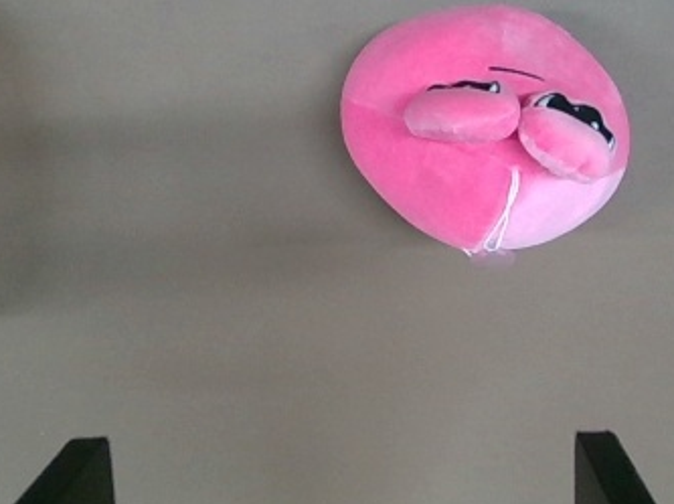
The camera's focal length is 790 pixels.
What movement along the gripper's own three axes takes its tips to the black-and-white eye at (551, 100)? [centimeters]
right: 9.8 centimeters, up: 6.3 centimeters, forward: 27.5 centimeters
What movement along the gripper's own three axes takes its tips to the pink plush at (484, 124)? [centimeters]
right: 5.8 centimeters, up: 5.1 centimeters, forward: 25.1 centimeters
